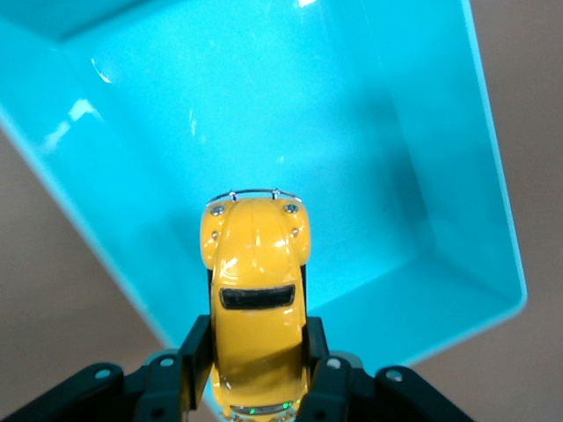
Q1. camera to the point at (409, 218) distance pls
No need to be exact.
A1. 329mm.

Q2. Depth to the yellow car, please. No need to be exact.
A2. 139mm.

